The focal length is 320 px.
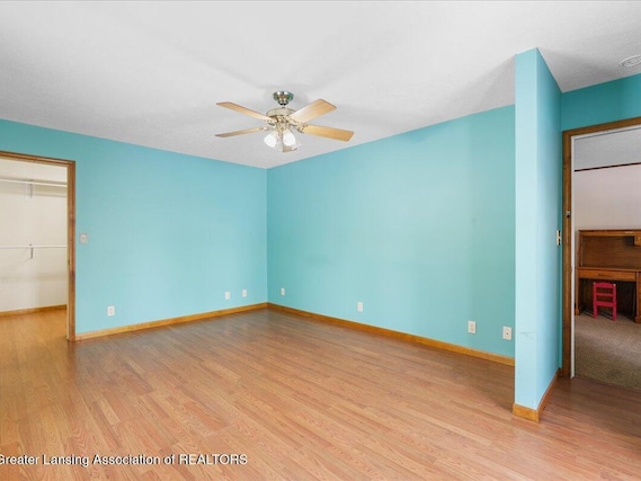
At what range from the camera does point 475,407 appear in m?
2.28

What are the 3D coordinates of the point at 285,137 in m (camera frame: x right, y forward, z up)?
(-0.29, 2.62, 0.85)

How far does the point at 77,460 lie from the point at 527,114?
341cm

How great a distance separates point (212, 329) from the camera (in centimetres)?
426

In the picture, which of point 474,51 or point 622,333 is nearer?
point 474,51

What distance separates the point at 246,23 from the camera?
1.83m

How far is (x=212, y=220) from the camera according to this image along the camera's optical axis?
4991 millimetres

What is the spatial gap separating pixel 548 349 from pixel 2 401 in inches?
162

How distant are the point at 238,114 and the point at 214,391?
2.54m

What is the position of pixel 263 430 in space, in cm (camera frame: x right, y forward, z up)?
(-36, 201, -121)

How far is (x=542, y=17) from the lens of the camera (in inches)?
70.4

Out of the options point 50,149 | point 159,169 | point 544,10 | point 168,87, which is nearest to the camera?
point 544,10

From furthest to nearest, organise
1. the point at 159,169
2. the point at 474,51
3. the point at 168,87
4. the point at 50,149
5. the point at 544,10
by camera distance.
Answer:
the point at 159,169 > the point at 50,149 > the point at 168,87 > the point at 474,51 > the point at 544,10

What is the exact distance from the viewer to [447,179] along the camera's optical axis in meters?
3.45

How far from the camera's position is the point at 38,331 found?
4.15 metres

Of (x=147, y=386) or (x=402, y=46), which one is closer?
(x=402, y=46)

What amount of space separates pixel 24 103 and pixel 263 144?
7.70ft

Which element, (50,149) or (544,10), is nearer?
(544,10)

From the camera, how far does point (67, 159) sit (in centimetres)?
371

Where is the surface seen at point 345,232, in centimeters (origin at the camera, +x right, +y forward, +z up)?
(35, 448, 11)

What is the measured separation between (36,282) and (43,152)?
9.47ft

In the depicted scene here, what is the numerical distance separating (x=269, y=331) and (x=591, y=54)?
13.2ft

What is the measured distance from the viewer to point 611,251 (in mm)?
5385
